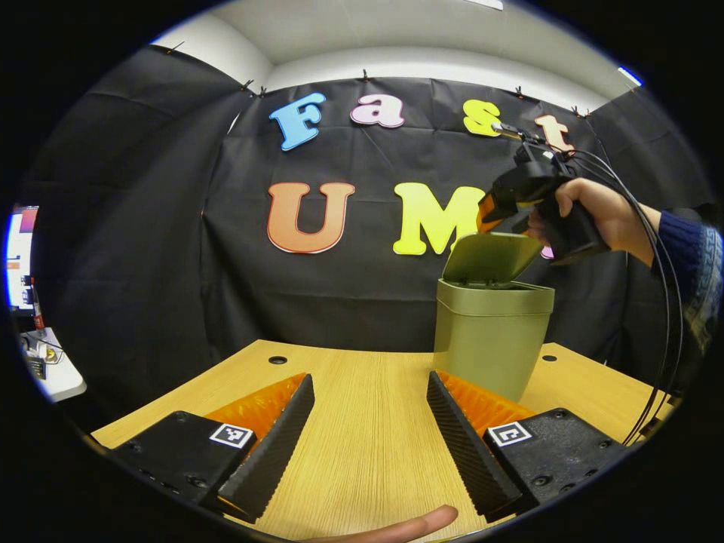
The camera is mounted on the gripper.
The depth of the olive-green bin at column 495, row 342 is 0.31 m.
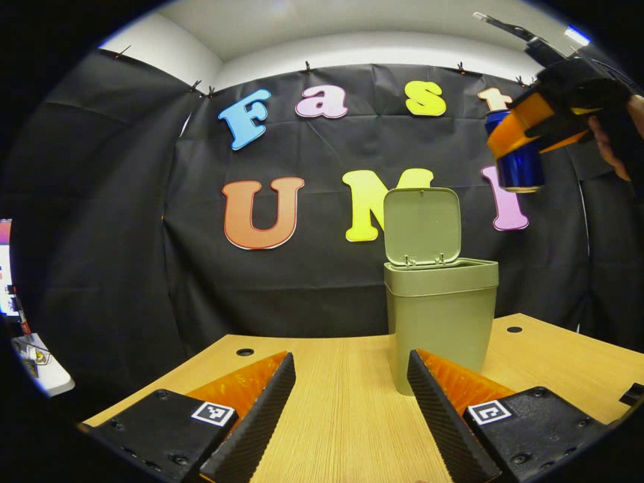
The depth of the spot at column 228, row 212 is 0.81 m.
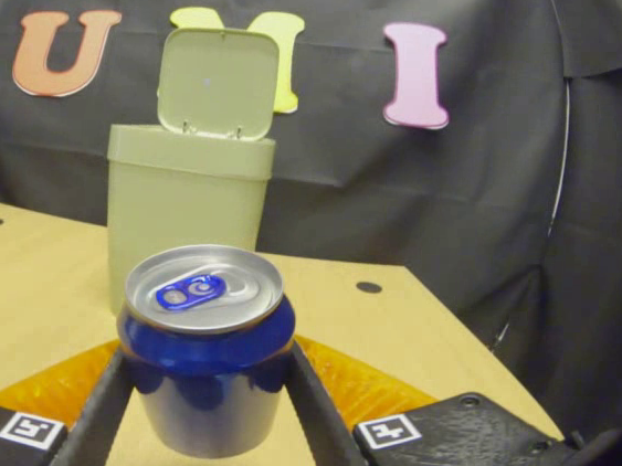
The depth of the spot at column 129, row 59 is 0.71 m.
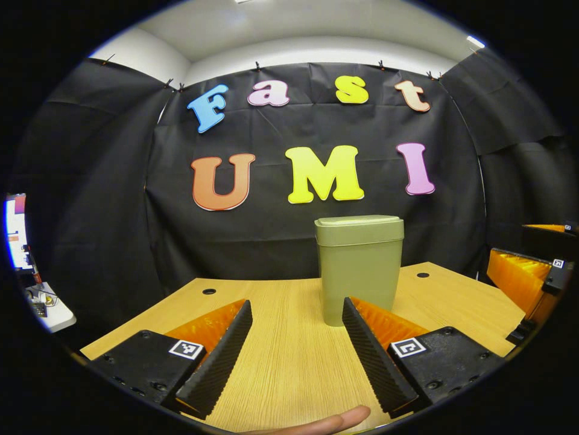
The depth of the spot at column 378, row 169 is 0.82 m.
